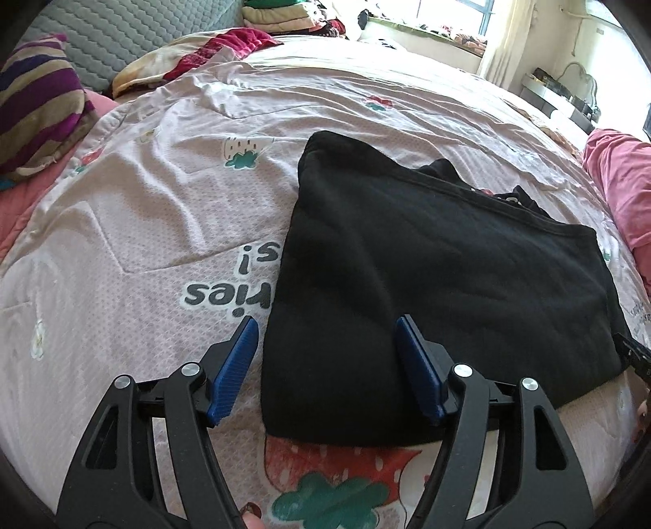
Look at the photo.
- The spot at pixel x=219, y=453 — depth (inches)? Round it. Reply in plain English.
- Close to 3 inches.
- Which of the spot at pixel x=481, y=273 and the spot at pixel x=411, y=157 is the camera farther from? Reply in plain English.
- The spot at pixel x=411, y=157, by depth.
- How far is the spot at pixel x=356, y=130 from where the picture was taken (inches)? Round it. Reply in plain English.
- Depth: 11 inches.
- How much distance lies between the spot at pixel x=411, y=157 and the spot at pixel x=438, y=330, point to point (inches)? Round it. Reply in plain English.
- Best guess: 9 inches.
- Looking at this photo, what's the depth of the spot at pixel x=204, y=106 (inches)? Round it. Reply in plain English.
- Maybe 12 inches.
- Hey, which is nearer the camera, the spot at pixel x=438, y=330 or the spot at pixel x=467, y=383? Reply in plain English.
- The spot at pixel x=467, y=383 sits closer.
- how far the spot at pixel x=467, y=383 from the spot at pixel x=219, y=453
Answer in inches. Round it. Reply in plain English.
- 4 inches
